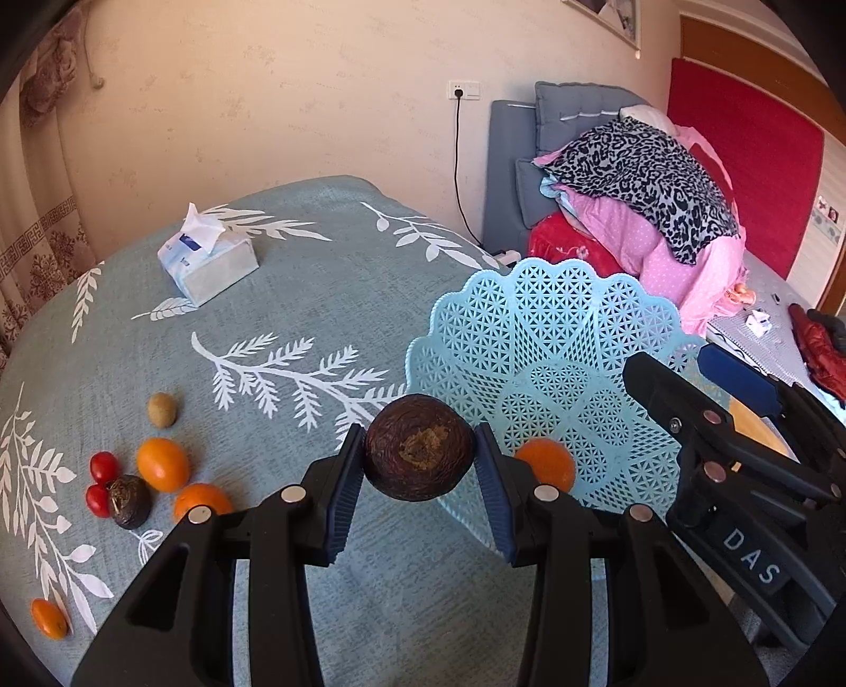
Is the width of the dark brown fruit at (418, 444) too great for fingers that open to 6 centimetres? (Y/N)
=> N
Compared to the pale blue lattice basket at (527, 351), does the leaf-print cloth at (297, 351) lie to the left or the right in this wrist-camera image?
=> Left
If the robot picked up the pale blue lattice basket at (527, 351) and carried it to the dark brown fruit at (418, 444), would that object end up farther from the camera or closer to it than where it started?
=> Closer
With the dark brown fruit at (418, 444) as the destination, does the leaf-print cloth at (297, 351) travel closer to the camera or farther from the camera?
=> Closer
